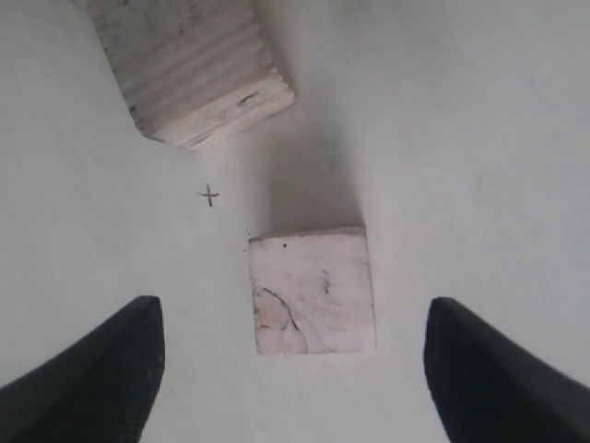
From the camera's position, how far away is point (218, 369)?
0.197m

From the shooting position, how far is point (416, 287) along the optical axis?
0.180m

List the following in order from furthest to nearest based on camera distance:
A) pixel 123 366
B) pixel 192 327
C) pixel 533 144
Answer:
pixel 192 327, pixel 533 144, pixel 123 366

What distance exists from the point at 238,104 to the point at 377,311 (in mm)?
98

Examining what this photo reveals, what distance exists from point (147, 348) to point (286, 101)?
0.105 metres

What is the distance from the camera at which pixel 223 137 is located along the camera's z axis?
0.613 ft

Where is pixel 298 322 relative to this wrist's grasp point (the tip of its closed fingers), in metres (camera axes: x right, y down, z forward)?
(0.002, 0.007, 0.027)

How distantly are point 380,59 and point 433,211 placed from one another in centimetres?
6.4

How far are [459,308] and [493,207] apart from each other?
78mm

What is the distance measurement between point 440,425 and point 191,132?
0.490ft

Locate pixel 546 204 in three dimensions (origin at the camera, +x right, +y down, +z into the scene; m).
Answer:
(0.094, 0.000, 0.171)

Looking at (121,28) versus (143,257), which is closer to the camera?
(121,28)

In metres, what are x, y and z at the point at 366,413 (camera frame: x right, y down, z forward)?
(0.030, 0.086, 0.186)

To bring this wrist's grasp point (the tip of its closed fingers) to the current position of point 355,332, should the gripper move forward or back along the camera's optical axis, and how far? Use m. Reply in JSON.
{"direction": "forward", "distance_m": 0.024}

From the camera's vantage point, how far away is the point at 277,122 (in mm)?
188

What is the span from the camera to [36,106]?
208 mm

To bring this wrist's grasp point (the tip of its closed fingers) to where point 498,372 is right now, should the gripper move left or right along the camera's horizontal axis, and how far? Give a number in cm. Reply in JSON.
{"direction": "right", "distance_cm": 3.8}

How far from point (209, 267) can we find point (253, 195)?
0.120 ft

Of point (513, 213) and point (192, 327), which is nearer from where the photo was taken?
point (513, 213)

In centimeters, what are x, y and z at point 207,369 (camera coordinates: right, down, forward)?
(-3.7, 7.2, 19.8)

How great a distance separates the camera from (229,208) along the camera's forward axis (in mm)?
193

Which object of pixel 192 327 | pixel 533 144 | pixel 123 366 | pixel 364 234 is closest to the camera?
pixel 123 366

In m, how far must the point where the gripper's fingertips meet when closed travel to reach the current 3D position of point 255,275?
0.033

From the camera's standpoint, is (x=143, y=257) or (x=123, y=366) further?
(x=143, y=257)

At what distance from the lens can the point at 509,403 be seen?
0.079 meters

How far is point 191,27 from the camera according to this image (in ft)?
0.470

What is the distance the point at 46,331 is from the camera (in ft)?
0.691
